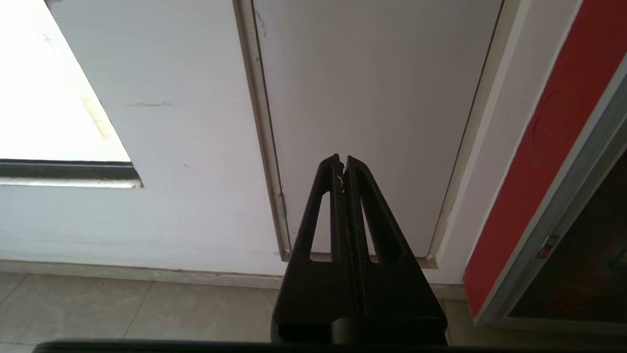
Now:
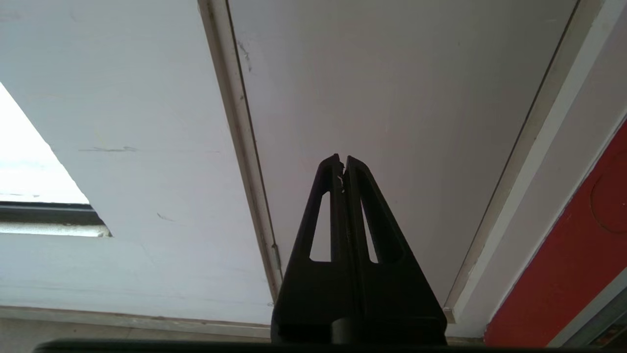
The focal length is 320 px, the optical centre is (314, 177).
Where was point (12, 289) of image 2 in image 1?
[51, 243]
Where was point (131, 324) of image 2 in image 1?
[152, 277]
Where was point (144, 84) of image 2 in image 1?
[182, 46]
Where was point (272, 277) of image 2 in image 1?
[278, 224]
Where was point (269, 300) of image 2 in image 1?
[276, 249]
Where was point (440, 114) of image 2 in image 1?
[413, 71]
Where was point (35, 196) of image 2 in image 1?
[77, 155]
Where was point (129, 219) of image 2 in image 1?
[160, 170]
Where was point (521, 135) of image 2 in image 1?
[479, 88]
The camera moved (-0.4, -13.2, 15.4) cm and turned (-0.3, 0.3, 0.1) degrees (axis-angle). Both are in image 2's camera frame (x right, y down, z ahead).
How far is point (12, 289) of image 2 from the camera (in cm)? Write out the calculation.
Match in image 1: (51, 243)
Lens distortion: small
Without the rotation = (51, 243) rotated by (0.3, -0.3, -0.1) degrees = (49, 242)
Shift in y = 242 - 289 = -47 px
Pixels from centre = 242 - 177 = 65 px
Depth = (focal length * move down - pixels from centre * move ahead) / shift = (320 * (-13.2) - 65 * 15.4) / (-47) = (-4224 - 1001) / (-47) = -5225 / (-47) = 111.2 cm
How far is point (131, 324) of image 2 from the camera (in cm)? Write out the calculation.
Match in image 1: (152, 277)
Lens distortion: small
Without the rotation = (152, 277) rotated by (0.3, -0.3, -0.1) degrees = (150, 276)
Shift in y = 276 - 324 = -48 px
Pixels from centre = 276 - 177 = 99 px
Depth = (focal length * move down - pixels from centre * move ahead) / shift = (320 * (-13.2) - 99 * 15.4) / (-48) = (-4224 - 1524.6) / (-48) = -5748.6 / (-48) = 119.8 cm
